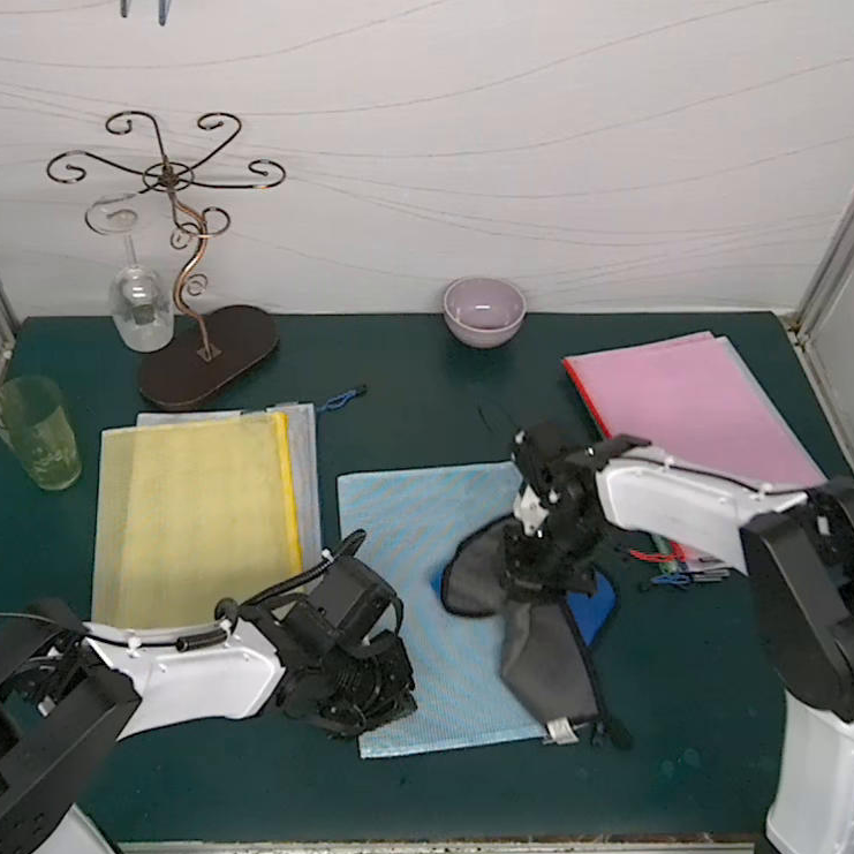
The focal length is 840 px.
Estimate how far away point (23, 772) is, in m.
0.447
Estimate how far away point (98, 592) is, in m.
0.962
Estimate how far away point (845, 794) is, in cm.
59.1
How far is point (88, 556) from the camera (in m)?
0.994
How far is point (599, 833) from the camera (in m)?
0.809
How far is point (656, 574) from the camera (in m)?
0.974
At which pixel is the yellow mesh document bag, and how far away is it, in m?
(193, 519), 1.023 m
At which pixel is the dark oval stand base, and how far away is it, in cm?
(206, 357), 118.2 cm
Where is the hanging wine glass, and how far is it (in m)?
(144, 315), 0.953 m
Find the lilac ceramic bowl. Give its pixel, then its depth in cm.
(478, 314), 121.4 cm
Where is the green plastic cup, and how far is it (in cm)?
(38, 429), 96.6 cm
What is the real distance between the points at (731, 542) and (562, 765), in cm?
37.7
